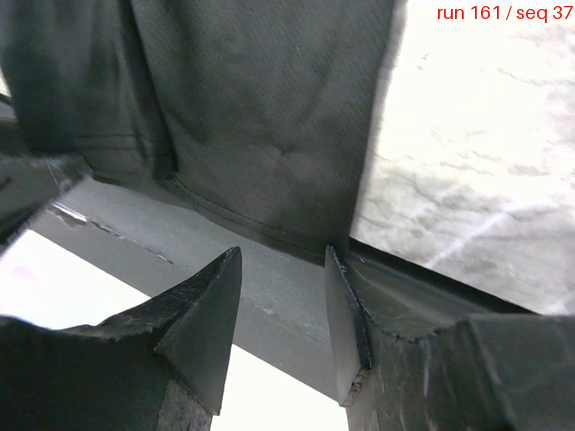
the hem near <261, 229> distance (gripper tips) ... 0.016m
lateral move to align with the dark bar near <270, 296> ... 0.008m to the left
